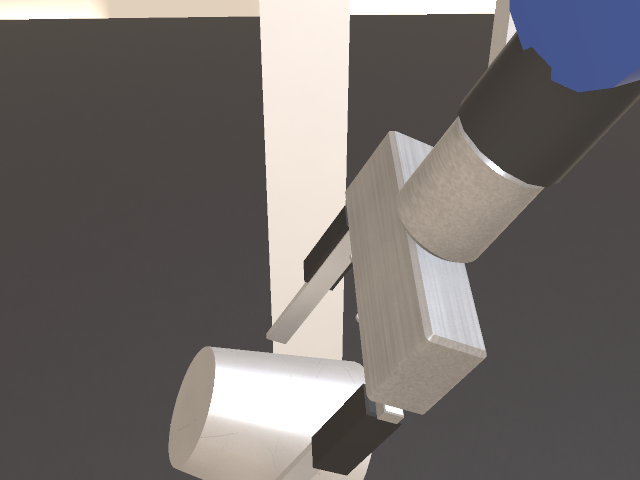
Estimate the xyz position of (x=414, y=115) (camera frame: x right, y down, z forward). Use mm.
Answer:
(374, -493, 3137)

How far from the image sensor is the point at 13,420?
1.752 metres

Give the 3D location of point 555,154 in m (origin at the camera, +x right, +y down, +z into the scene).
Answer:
(0.077, -0.028, 0.259)

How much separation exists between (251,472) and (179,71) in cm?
333.1

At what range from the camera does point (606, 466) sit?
164.6 cm

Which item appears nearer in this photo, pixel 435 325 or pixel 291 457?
pixel 435 325

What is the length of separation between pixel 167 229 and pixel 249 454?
82.75 inches

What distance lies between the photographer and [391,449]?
1684 mm

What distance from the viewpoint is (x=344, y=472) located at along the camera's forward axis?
327mm

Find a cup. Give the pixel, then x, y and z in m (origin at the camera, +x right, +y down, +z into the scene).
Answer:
(256, 412), at (-0.030, 0.080, 0.369)

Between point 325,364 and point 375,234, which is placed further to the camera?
point 325,364

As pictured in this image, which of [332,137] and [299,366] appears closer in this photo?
[299,366]

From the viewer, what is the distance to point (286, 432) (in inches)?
14.61

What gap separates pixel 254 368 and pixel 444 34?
3.804 meters

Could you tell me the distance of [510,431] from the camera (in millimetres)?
1727

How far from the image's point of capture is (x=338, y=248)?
14.90 inches

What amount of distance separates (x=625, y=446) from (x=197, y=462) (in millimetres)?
1539

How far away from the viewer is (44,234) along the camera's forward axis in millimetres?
2395
